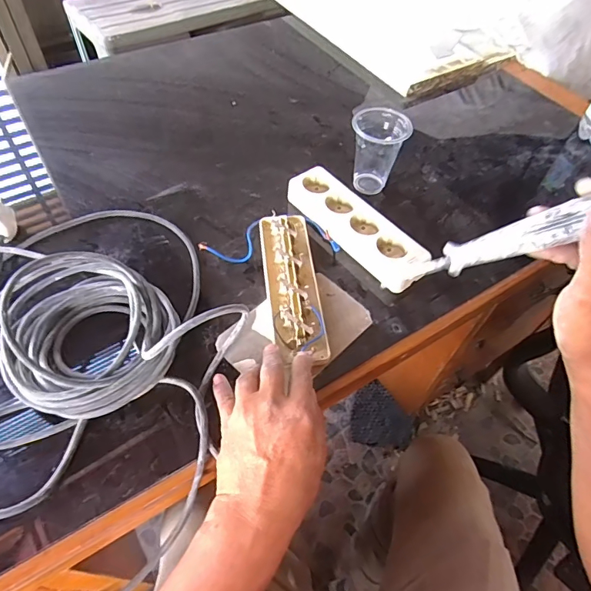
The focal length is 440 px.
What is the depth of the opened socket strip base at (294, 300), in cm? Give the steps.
Opposite edges: (286, 215), (315, 366)
Real size ≈ 17.3 cm
Size in pixels = √((315 - 286)² + (366 - 215)²) = 154 px
Depth = focal length · real size / size in pixels = 440 · 17.3 / 154 = 49.4 cm
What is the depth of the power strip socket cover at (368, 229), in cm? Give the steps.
Opposite edges: (291, 178), (418, 279)
Real size ≈ 19.9 cm
Size in pixels = √((418 - 291)² + (279 - 178)²) = 162 px
Depth = focal length · real size / size in pixels = 440 · 19.9 / 162 = 54.0 cm
